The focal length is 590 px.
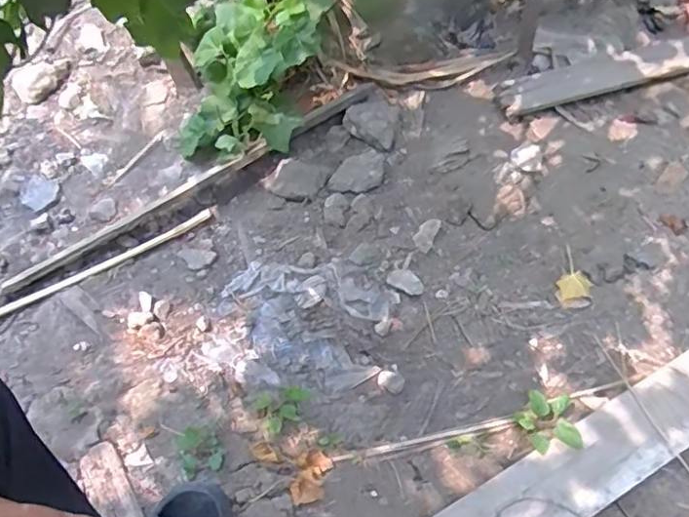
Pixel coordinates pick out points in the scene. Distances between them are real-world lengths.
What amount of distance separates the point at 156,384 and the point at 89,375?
0.14m

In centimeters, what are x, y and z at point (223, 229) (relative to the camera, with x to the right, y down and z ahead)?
(-25.3, -5.9, 122.1)

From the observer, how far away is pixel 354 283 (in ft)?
3.64

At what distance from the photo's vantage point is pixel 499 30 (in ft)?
4.66

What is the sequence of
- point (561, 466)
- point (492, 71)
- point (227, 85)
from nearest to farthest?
point (561, 466) < point (227, 85) < point (492, 71)

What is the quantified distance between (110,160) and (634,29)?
119.5 centimetres

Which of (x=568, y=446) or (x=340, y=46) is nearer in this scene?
(x=568, y=446)

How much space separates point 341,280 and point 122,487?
0.52 metres

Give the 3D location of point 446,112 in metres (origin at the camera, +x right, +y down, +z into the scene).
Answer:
(0.219, -0.314, 1.316)

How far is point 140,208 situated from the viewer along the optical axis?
4.069 ft

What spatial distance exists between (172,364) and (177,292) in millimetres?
164

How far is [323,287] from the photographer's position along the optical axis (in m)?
1.11

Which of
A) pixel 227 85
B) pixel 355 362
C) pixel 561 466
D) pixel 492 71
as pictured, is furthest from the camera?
pixel 492 71

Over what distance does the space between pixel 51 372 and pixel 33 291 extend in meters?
0.19

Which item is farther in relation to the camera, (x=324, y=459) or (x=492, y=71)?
(x=492, y=71)

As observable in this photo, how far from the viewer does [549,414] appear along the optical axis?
2.953 ft

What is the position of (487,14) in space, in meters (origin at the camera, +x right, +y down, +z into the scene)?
(0.329, -0.565, 1.424)

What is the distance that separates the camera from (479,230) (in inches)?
45.77

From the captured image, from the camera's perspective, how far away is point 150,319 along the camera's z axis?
1083 millimetres

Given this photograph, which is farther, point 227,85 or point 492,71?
point 492,71

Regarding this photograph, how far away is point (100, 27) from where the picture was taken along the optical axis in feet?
5.02

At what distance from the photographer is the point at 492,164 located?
4.014ft

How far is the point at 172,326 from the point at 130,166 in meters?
0.45
